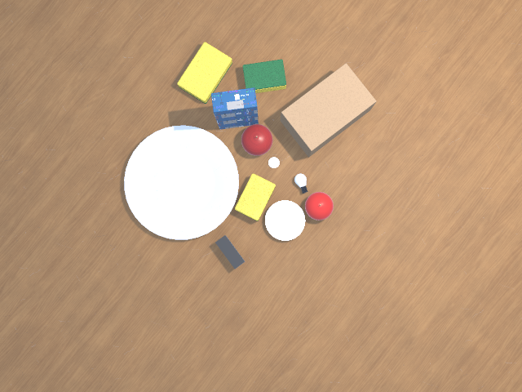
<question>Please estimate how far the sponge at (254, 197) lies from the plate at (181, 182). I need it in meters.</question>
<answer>0.17</answer>
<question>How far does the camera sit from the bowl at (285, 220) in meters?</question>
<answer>1.47</answer>
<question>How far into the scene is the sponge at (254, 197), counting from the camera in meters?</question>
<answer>1.44</answer>
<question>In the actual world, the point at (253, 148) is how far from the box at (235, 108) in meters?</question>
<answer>0.14</answer>
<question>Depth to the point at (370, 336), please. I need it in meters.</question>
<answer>1.45</answer>
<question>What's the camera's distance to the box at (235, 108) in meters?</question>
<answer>1.31</answer>
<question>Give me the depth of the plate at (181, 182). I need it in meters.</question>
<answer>1.48</answer>
